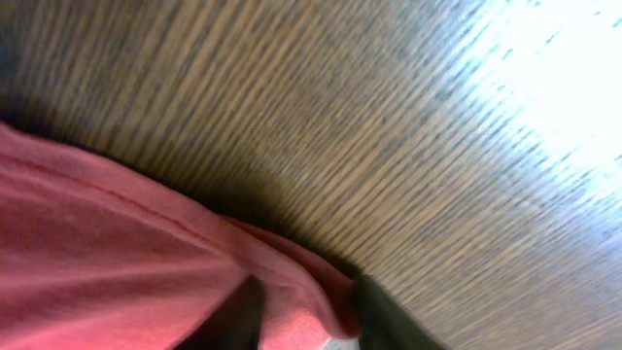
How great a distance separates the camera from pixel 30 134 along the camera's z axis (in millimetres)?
71

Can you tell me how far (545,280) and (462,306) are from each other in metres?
0.03

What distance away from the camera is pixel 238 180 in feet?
0.26

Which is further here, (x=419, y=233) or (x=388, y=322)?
(x=419, y=233)

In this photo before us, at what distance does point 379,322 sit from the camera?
0.216 feet

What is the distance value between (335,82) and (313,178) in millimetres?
24

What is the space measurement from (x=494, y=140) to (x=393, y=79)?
0.03 meters

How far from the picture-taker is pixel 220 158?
0.08 m

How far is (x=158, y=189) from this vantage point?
0.251 ft

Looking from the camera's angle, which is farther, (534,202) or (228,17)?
(534,202)

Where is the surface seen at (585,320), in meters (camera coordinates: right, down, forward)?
(0.099, 0.052, 0.111)

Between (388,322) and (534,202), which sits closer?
(388,322)

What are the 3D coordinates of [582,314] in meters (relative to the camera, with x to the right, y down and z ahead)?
(0.096, 0.049, 0.110)

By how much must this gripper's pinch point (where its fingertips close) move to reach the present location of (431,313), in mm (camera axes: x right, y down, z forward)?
(42, 13, 13)

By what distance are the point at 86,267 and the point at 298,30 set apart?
84mm

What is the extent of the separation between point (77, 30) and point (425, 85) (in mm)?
71

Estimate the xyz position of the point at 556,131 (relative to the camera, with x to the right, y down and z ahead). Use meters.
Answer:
(0.059, -0.010, 0.074)

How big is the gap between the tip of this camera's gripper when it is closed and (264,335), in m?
0.03

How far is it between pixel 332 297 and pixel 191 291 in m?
0.04

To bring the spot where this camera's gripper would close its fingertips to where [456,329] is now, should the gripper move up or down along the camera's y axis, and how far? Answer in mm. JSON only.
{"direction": "down", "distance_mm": 21}

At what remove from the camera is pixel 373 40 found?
0.207 feet

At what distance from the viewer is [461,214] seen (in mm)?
86

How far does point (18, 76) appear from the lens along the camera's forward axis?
0.07 metres

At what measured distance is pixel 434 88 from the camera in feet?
0.22

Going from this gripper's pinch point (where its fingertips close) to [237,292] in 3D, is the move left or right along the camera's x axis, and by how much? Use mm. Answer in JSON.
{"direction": "left", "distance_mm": 17}
